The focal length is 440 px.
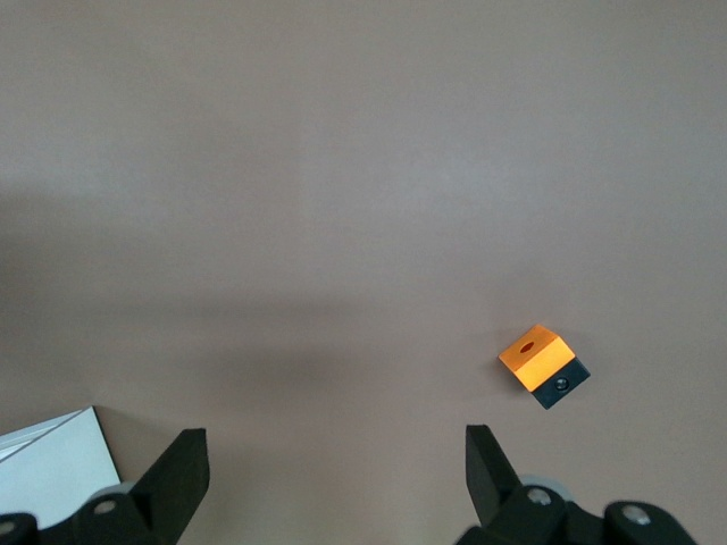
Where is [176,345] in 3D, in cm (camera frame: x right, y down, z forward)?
(-26.9, 10.2, 62.2)

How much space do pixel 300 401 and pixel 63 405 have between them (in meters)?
0.35

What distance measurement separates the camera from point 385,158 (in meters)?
0.59

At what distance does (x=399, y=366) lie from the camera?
620 millimetres

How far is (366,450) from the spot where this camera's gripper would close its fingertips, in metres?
0.51

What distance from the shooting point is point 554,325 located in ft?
2.00

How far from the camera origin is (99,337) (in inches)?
24.54

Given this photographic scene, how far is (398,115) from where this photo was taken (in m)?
0.58

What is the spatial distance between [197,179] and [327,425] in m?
0.39

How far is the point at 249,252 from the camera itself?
23.91 inches

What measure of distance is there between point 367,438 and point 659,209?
513 mm

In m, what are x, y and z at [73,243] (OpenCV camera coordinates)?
(-0.410, -0.043, 0.611)

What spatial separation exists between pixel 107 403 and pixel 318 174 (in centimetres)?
45.1

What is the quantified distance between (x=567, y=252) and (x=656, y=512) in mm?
553

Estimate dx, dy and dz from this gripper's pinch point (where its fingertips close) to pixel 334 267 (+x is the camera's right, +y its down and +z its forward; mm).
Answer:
(-33, -69, 443)

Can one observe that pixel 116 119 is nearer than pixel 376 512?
Yes

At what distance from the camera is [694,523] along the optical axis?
635 millimetres

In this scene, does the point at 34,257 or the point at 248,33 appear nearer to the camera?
the point at 248,33

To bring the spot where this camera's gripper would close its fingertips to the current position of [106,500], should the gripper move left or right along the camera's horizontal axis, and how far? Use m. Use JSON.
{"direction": "left", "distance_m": 0.053}

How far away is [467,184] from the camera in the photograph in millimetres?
592

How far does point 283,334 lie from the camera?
618 millimetres

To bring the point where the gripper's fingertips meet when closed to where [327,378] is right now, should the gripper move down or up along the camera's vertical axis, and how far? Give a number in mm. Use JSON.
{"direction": "down", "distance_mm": 88}

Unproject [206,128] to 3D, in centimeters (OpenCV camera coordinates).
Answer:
(-21.6, -19.7, 59.1)

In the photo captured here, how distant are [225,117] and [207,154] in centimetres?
5.6
